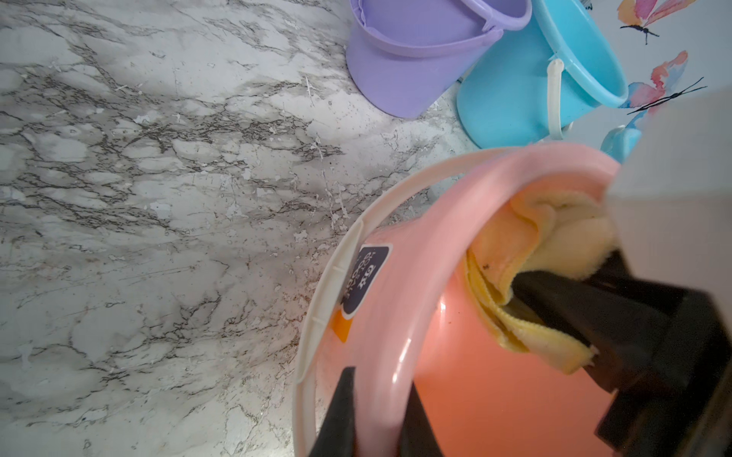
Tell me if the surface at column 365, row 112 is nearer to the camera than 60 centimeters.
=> yes
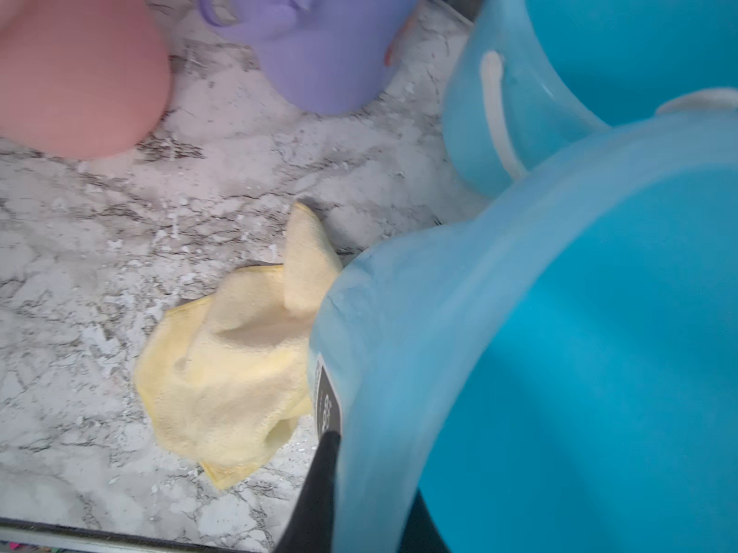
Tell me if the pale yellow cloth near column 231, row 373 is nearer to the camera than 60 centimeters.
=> yes
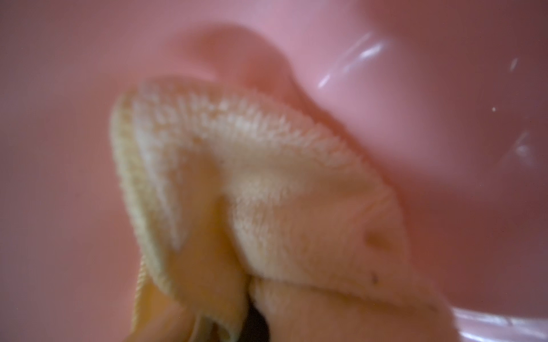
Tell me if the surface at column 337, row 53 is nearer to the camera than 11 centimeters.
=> yes
